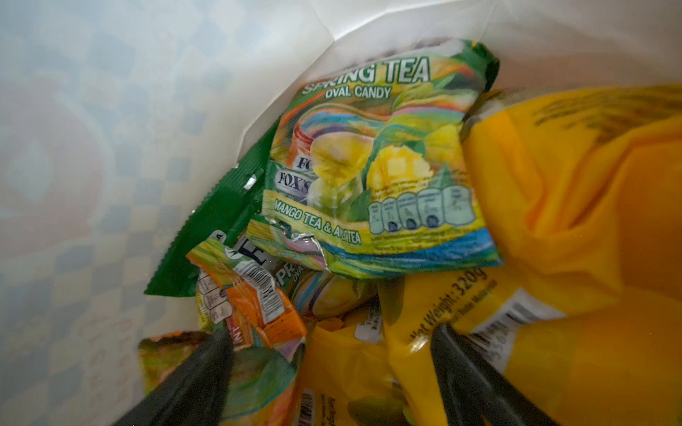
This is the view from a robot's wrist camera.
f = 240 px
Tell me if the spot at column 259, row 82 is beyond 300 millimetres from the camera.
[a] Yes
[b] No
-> [b]
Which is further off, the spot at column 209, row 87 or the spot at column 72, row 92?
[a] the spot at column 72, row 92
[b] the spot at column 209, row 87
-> [b]
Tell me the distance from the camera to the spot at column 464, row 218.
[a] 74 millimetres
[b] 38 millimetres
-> [a]
